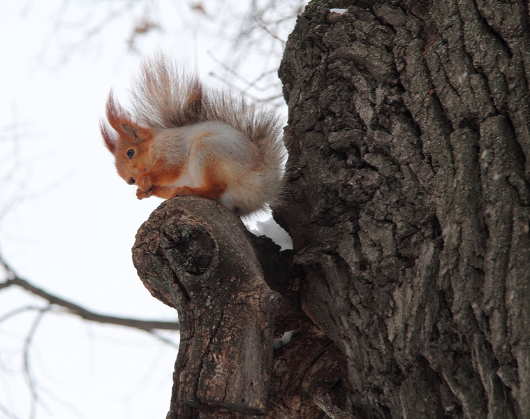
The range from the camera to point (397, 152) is 60 cm.
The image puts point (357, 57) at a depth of 64 cm.
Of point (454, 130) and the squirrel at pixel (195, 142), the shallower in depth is point (454, 130).
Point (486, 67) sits 58 cm from the camera.
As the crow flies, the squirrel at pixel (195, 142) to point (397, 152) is 21 cm.
